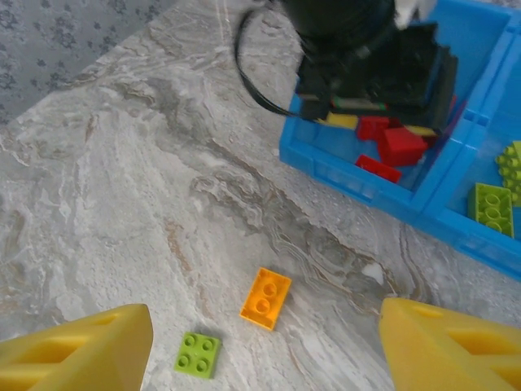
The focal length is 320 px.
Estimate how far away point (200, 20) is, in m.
0.56
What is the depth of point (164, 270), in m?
0.33
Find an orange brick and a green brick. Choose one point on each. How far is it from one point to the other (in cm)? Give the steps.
Orange brick: pixel (266, 298), depth ~ 28.5 cm
Green brick: pixel (198, 354), depth ~ 26.7 cm
Gap across the image ~ 7.2 cm
Depth gap = 28.5 - 26.7 = 1.8 cm
Straight-line distance = sqrt(gap across the image**2 + depth gap**2) = sqrt(7.2**2 + 1.8**2) = 7.4 cm
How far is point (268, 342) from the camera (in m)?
0.28
